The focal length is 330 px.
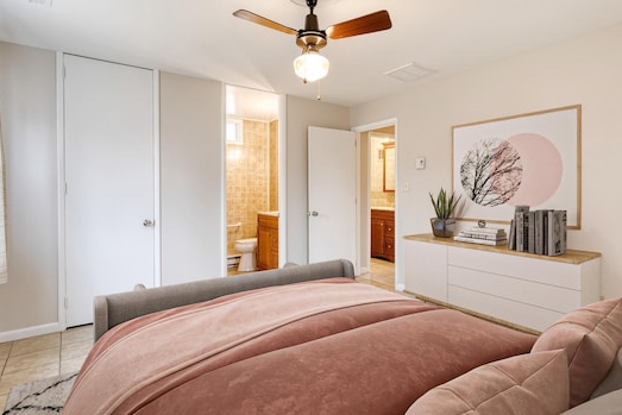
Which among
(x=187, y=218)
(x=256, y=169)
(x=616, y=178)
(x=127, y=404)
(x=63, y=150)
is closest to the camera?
(x=127, y=404)

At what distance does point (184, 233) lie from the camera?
345 cm

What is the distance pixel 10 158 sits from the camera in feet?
8.76

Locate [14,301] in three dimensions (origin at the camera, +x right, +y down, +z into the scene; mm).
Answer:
(-2426, 765, 2754)

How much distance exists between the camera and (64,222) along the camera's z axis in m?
2.89

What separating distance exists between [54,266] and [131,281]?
24.4 inches

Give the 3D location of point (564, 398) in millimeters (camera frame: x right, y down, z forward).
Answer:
(518, 390, 697)

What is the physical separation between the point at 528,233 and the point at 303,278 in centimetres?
185

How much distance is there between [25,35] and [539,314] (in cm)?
443

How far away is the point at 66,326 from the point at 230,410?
3.03 metres

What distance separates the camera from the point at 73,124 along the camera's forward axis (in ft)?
9.45

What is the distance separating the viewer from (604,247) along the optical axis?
2.50 metres

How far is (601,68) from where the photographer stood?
2433 mm

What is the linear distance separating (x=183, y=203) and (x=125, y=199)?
0.53m

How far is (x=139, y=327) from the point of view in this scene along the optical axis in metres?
1.26

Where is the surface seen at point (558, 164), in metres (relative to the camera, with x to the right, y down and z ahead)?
(2.00, -0.35, 2.69)

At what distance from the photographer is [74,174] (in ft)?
9.53

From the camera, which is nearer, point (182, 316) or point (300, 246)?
point (182, 316)

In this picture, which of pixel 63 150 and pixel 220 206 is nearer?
pixel 63 150

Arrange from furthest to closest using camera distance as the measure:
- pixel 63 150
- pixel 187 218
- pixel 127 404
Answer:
pixel 187 218 → pixel 63 150 → pixel 127 404

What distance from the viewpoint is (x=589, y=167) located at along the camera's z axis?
254cm

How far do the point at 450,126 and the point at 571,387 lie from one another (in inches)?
120

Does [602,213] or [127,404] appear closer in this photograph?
[127,404]
